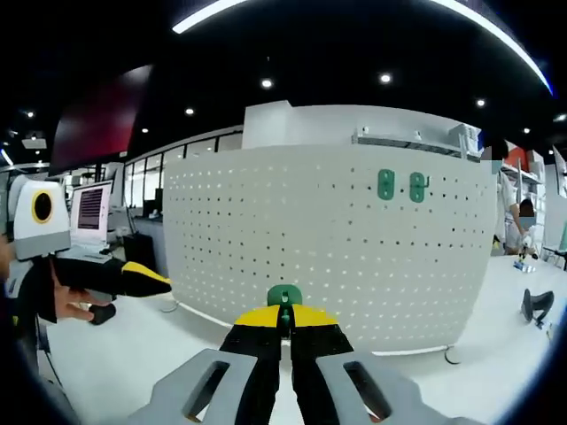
**Compute the depth of the green hook seen at 284,297 in camera coordinates.**
~12.4 cm

**Compute the depth of the white pegboard seen at 354,248 in camera coordinates.**
~26.4 cm

**Compute the depth of the point at 275,159 in camera coordinates.**
~28.9 cm

**Compute the depth of the point at 368,335 in camera coordinates.**
~26.6 cm

**Compute the depth of the point at 425,205 in camera coordinates.**
~22.3 cm

